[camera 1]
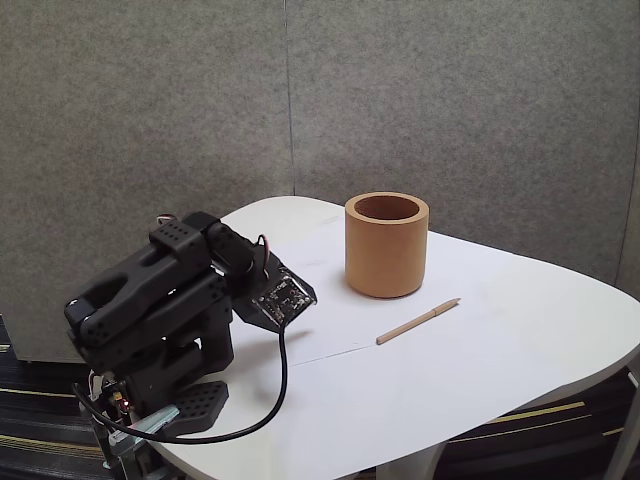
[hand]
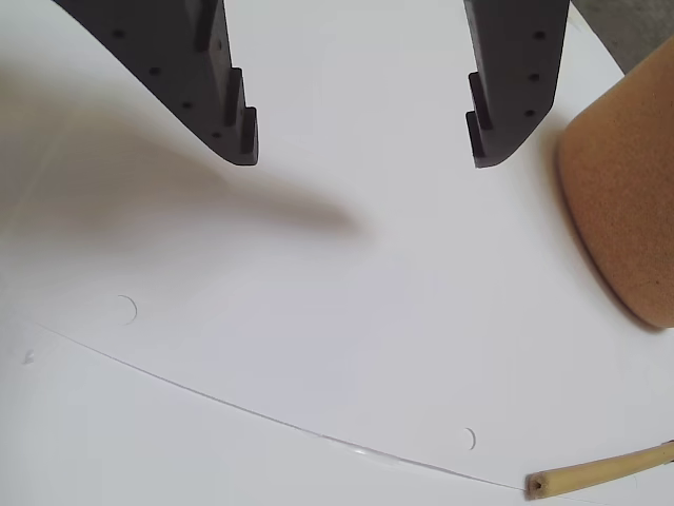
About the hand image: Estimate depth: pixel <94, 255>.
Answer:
approximately 89 mm
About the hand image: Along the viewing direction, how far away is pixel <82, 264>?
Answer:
approximately 87 mm
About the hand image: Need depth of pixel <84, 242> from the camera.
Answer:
approximately 89 mm
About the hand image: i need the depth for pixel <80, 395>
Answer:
approximately 76 mm
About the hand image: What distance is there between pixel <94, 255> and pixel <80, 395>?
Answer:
approximately 44 mm
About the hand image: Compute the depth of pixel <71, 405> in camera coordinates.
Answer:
approximately 75 mm
